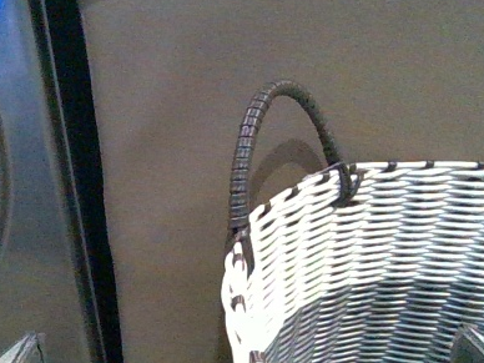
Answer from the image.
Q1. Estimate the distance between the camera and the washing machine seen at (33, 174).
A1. About 0.420 meters

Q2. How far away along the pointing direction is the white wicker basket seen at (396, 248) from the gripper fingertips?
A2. About 0.311 meters

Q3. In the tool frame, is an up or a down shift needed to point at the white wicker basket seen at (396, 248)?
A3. Down

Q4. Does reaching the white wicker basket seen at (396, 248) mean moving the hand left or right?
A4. Right

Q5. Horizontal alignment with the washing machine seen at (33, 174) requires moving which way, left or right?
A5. Left

